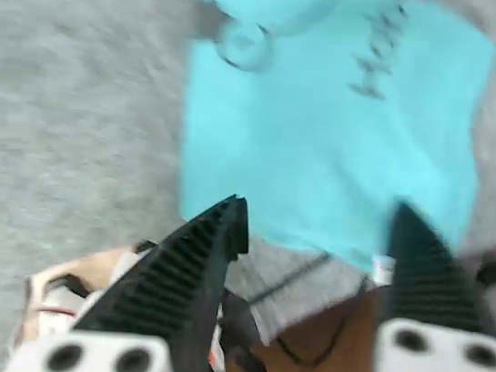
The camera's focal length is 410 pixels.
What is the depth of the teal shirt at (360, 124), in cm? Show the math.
Actual span ~ 17.6 cm
Endpoints: (188, 77), (472, 156)
Apparent span = sqrt((472 - 188)**2 + (156 - 77)**2) = 295 px
Distance from the camera = focal length * actual span / apparent span = 410 * 17.6 / 295 = 24.5 cm
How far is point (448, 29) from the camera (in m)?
0.237
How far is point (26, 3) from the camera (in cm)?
21.0
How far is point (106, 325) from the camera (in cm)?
8.1
